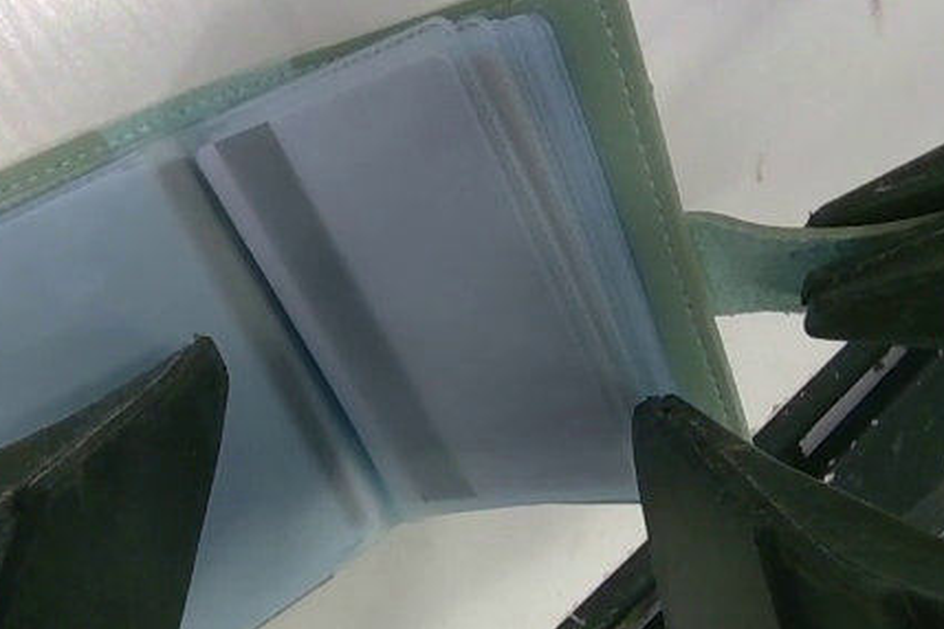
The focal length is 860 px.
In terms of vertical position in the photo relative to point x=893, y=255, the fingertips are further down.
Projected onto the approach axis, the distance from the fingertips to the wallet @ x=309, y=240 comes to 2.6 cm.
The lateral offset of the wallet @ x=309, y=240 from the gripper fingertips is 2.2 cm to the left.
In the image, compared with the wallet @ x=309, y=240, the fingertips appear lower.
